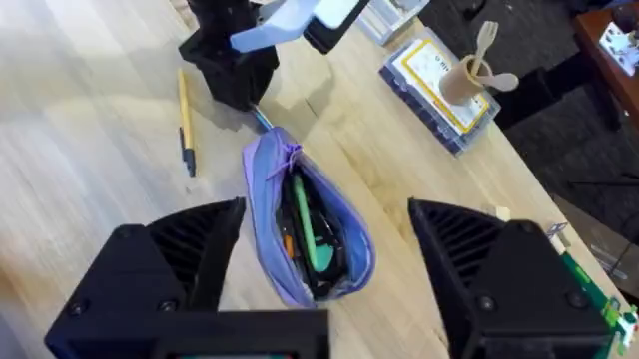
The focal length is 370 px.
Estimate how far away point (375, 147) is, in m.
0.56
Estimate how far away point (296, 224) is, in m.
0.43
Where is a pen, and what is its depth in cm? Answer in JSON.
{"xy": [185, 129], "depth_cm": 45.2}
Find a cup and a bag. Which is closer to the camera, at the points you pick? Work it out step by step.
Cup: at (460, 86), depth ~ 56.7 cm
Bag: at (276, 160), depth ~ 39.0 cm
Depths: 39.0 < 56.7
Closer: bag
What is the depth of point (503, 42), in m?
2.33
